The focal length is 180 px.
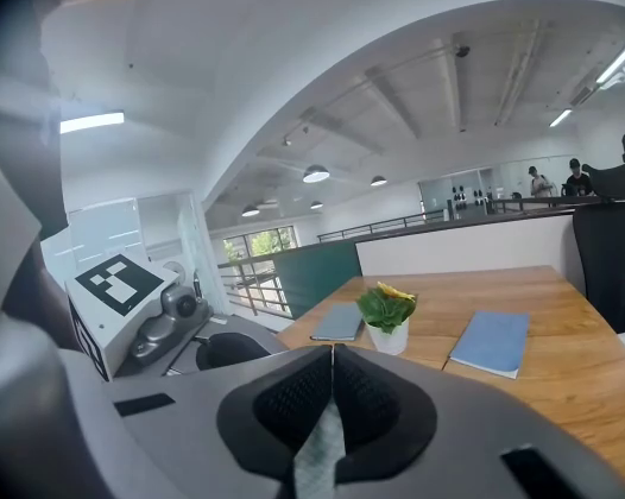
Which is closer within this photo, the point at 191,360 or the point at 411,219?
the point at 191,360

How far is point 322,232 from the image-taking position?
5623mm

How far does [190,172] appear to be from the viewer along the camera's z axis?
2.677m

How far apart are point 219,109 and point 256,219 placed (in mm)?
3557

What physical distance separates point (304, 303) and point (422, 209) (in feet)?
16.127

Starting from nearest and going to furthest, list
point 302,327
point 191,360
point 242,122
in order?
1. point 191,360
2. point 302,327
3. point 242,122

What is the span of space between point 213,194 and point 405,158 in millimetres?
5020

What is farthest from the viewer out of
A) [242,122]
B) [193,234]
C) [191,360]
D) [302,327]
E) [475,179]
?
[475,179]

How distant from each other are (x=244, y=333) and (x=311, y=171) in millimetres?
3316

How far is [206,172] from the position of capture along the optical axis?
2590mm

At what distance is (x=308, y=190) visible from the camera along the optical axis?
5.423 m

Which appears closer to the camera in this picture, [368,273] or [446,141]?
[368,273]

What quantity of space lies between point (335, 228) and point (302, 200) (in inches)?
54.09

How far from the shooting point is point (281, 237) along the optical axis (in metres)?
5.424

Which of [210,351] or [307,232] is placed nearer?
[210,351]

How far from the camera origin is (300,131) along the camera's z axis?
10.795ft

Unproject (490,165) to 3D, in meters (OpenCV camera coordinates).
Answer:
(4.632, -2.331, 3.185)

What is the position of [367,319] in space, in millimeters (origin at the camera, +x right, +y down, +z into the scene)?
(123, 158, 376)

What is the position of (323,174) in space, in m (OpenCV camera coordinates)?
(0.189, -1.392, 3.169)

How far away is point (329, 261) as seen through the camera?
3.725 feet

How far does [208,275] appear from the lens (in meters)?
2.973

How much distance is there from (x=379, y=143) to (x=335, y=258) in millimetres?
4759

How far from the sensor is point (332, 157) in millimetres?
4562
